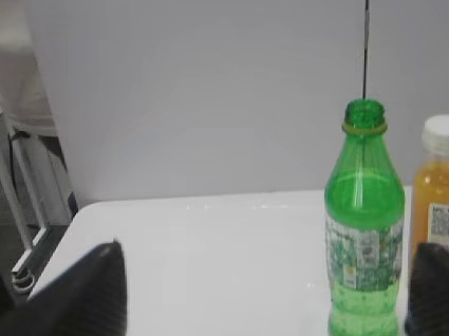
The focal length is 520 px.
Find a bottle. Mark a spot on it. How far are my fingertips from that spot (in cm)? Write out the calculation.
Where the fingertips would meet: pixel (266, 283), depth ≈ 12.0 cm
Bottle: pixel (367, 243), depth ≈ 38.4 cm
Forward = object depth − fingertip depth = 38.4 − 12.0 = 26.4 cm
Right of the fingertips ≈ 7.9 cm
Down from the fingertips ≈ 4.2 cm
Total distance = √(forward² + right² + down²) = √(26.4² + 7.9² + 4.2²) = 27.9 cm
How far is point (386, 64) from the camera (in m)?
0.615
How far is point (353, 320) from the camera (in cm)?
43.2
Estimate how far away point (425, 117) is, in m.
0.646
